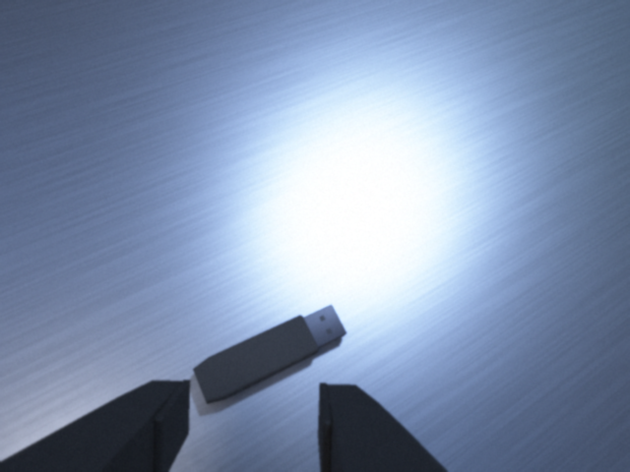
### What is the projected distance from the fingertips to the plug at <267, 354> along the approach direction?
1.8 in

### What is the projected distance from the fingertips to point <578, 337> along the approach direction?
2.8 in

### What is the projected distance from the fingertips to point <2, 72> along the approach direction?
3.7 in

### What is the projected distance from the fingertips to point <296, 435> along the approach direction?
1.7 in

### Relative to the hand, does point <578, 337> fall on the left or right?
right

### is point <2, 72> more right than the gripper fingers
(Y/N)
N

